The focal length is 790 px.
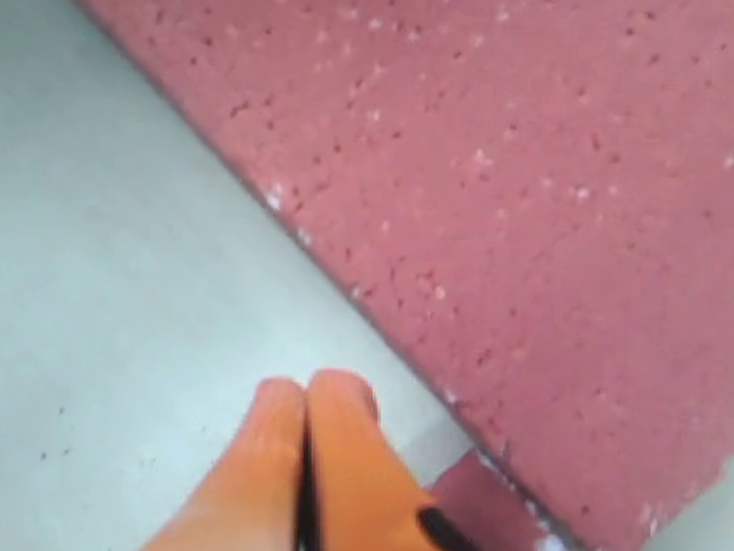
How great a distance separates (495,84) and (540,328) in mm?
48

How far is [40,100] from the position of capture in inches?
6.90

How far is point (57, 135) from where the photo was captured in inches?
6.98

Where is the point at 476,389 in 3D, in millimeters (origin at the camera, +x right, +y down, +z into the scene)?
(21, 22, 158)

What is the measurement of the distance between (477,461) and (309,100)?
0.11m

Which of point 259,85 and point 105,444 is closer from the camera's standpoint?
point 259,85

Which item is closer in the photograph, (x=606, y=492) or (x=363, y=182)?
(x=363, y=182)

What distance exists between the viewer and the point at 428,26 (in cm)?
14.4

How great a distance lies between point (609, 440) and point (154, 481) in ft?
0.35

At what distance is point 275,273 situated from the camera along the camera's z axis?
194 mm

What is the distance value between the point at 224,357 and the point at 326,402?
0.309ft

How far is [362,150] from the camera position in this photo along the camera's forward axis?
14.5cm

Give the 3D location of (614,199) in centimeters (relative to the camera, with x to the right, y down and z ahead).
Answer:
(4.8, -1.5, 15.7)

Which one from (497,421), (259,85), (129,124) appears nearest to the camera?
(259,85)

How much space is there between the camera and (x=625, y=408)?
0.17m

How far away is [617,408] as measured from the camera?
0.541 feet

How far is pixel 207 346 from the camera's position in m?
0.19

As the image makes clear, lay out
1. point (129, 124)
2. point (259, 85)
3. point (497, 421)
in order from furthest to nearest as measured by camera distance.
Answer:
1. point (129, 124)
2. point (497, 421)
3. point (259, 85)

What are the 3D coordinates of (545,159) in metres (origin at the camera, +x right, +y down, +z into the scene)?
(0.034, -0.022, 0.153)

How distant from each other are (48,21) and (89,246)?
0.171 feet

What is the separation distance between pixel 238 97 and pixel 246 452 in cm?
7.1

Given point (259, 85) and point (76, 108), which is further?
point (76, 108)

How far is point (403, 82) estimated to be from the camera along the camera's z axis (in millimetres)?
145
